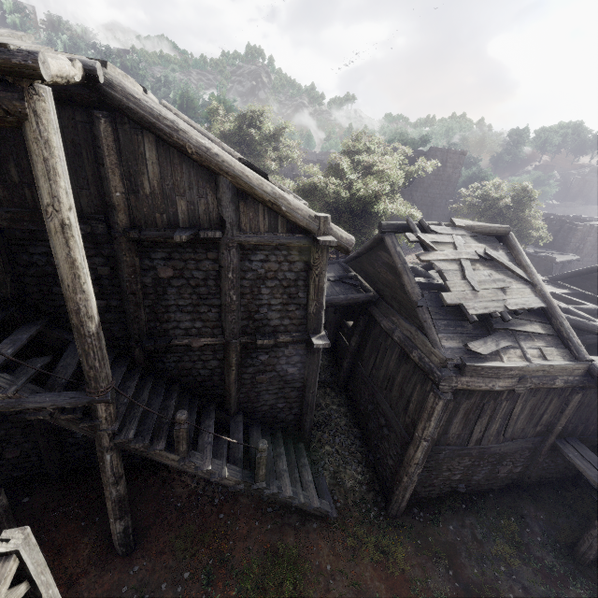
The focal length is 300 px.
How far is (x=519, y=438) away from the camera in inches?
382

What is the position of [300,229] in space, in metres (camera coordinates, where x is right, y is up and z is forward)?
(0.04, 1.82, 7.84)

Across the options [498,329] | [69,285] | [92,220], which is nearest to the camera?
[69,285]

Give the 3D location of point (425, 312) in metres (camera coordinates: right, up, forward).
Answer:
(3.81, -0.41, 9.00)

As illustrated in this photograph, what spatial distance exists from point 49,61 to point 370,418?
483 inches

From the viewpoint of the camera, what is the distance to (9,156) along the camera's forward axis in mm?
5902

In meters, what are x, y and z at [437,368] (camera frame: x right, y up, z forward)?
(3.81, -1.91, 8.22)

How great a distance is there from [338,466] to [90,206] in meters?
10.7

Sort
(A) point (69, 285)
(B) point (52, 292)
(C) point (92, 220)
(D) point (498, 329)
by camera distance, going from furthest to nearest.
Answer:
1. (D) point (498, 329)
2. (B) point (52, 292)
3. (C) point (92, 220)
4. (A) point (69, 285)

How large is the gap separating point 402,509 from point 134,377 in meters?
8.86

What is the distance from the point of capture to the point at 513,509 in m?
10.1

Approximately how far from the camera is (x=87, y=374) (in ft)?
18.7

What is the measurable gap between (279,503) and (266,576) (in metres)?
2.06

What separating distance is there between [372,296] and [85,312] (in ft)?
31.2

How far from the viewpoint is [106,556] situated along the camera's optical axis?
7.72 meters

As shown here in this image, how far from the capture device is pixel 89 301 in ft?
17.3

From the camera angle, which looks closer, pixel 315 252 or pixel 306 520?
pixel 315 252

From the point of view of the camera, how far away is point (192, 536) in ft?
27.3

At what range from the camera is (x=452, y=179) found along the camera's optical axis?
98.8ft

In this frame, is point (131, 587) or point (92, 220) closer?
point (92, 220)

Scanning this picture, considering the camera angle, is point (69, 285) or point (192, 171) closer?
point (69, 285)

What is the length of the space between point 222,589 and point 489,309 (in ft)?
33.8

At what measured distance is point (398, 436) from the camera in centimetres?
946
